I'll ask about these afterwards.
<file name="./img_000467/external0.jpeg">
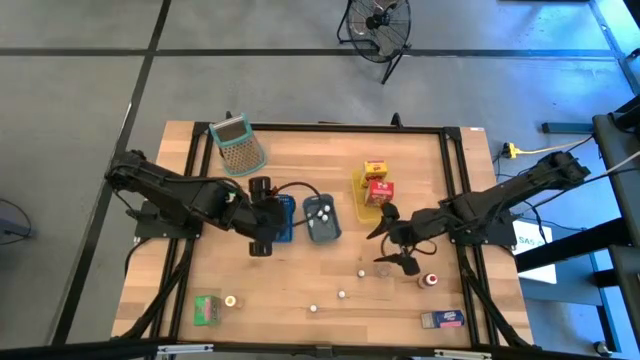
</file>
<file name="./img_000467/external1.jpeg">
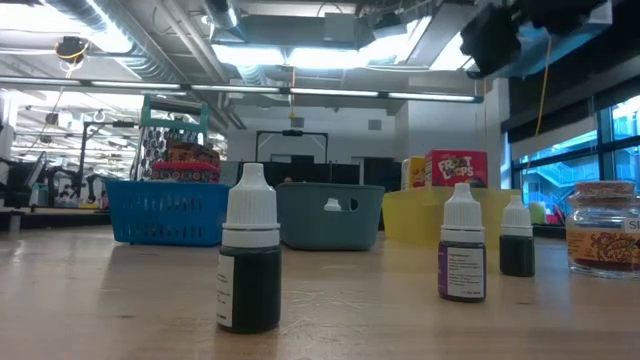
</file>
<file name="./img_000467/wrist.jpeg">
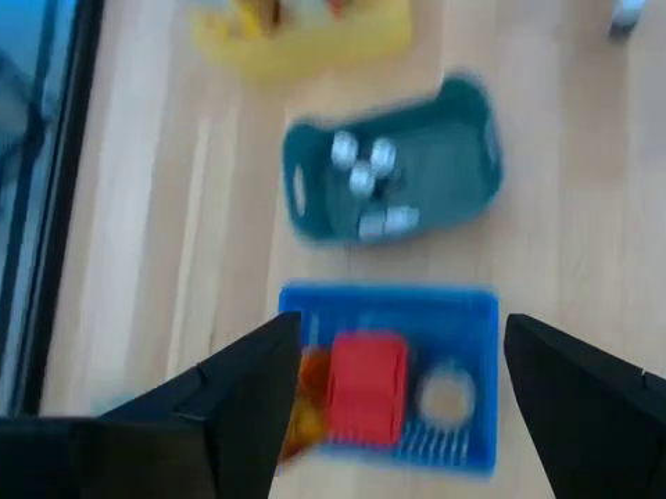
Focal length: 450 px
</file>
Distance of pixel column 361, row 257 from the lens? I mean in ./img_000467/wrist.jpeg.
about 37.3 centimeters
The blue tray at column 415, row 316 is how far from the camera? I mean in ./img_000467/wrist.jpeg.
about 34.6 centimeters
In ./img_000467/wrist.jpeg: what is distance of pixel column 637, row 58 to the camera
about 32.2 centimeters
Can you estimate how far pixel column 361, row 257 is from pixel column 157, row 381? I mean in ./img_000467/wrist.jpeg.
about 22.4 centimeters
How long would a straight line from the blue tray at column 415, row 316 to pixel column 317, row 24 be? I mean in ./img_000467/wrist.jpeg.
about 23.7 centimeters
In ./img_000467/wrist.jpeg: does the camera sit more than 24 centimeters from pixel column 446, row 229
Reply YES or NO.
YES
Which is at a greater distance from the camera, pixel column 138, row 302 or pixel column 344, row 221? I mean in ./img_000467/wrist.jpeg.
pixel column 138, row 302
